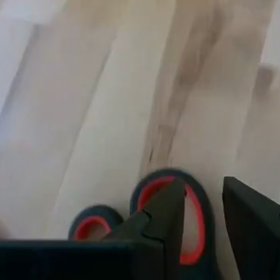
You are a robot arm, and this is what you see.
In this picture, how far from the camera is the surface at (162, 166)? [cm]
It's 13.4 centimeters away.
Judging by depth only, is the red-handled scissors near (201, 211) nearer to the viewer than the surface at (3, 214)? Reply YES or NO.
YES
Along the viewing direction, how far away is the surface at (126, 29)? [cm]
Around 15.9 centimeters.
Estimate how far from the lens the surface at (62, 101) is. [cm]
The surface at (62, 101) sits about 15.9 centimeters away.
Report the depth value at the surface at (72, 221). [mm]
Looks like 141 millimeters.
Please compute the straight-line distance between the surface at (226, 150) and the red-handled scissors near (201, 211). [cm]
I'd say 3.4 centimeters.
